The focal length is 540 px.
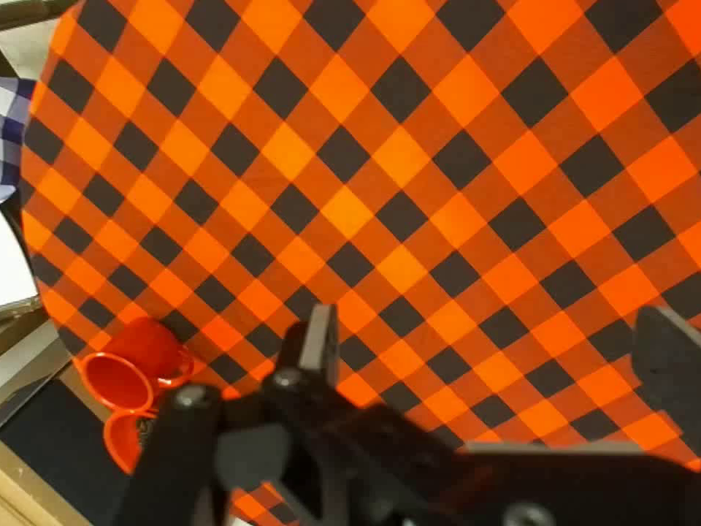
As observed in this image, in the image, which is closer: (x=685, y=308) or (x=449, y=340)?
(x=685, y=308)

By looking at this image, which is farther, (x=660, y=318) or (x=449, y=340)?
(x=449, y=340)

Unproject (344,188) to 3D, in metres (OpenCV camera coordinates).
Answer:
(-0.006, -0.072, 0.517)

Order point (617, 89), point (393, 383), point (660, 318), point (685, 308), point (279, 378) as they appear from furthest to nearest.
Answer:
point (393, 383) > point (685, 308) > point (617, 89) > point (660, 318) > point (279, 378)

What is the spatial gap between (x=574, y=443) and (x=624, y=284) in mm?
220

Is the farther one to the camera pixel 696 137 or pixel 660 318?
pixel 696 137

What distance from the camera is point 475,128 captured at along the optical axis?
0.454 m

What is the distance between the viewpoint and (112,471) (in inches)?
42.90

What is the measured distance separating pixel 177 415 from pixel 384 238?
17.19 inches

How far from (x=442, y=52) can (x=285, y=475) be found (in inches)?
15.37

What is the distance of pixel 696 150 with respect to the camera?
1.355ft

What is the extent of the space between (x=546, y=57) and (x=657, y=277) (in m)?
0.226

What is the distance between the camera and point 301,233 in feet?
1.829

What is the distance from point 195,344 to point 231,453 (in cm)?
59.9

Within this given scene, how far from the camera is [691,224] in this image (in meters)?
0.442

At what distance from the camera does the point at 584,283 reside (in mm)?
497

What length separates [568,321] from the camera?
20.60 inches

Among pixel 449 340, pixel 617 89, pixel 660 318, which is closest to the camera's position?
pixel 660 318

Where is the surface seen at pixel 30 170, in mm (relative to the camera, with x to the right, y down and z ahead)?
(-352, -102, 615)

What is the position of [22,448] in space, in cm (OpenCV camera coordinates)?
(-57.8, 32.7, 98.5)

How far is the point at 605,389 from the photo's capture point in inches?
21.71

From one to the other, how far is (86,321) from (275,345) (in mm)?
262

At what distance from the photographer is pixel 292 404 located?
109 millimetres
